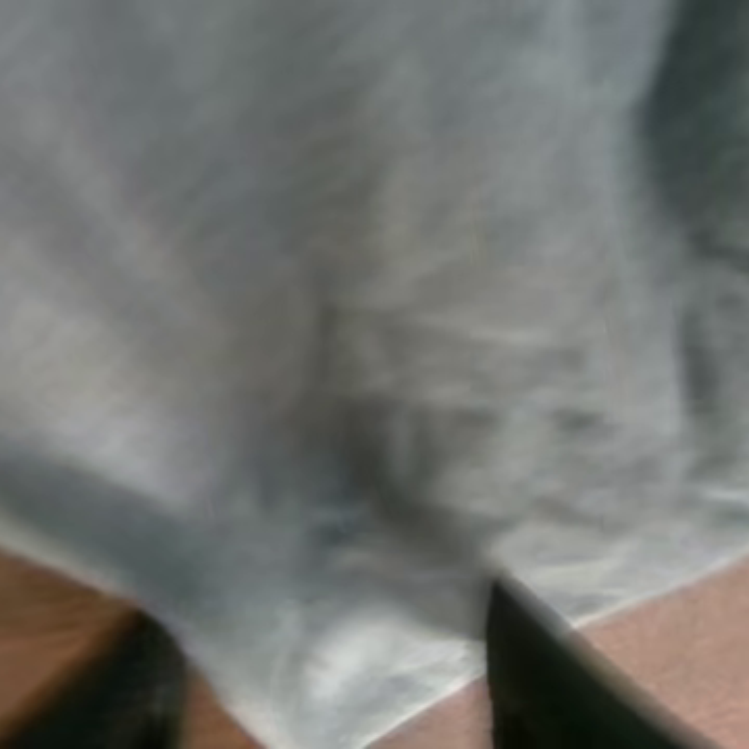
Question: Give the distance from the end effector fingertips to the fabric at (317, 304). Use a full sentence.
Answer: From the end effector fingertips to the fabric at (317, 304) it is 4.6 centimeters.

